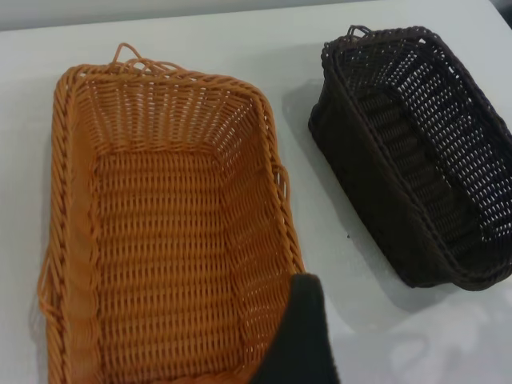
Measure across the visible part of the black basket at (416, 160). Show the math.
Real size ≈ 19.7 cm
Edge pixels: (349, 199), (495, 111)
Size in the image = √((495 - 349)² + (199 - 111)²) = 170 px
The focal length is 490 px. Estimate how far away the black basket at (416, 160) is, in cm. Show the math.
Distance from the camera = focal length × real size / size in the image = 490 × 19.7 / 170 = 56.8 cm
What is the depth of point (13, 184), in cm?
46.0
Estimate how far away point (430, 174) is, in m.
0.609
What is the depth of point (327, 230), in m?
0.540
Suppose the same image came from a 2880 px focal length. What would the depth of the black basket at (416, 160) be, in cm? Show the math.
Distance from the camera = focal length × real size / size in the image = 2880 × 19.7 / 170 = 333.7 cm
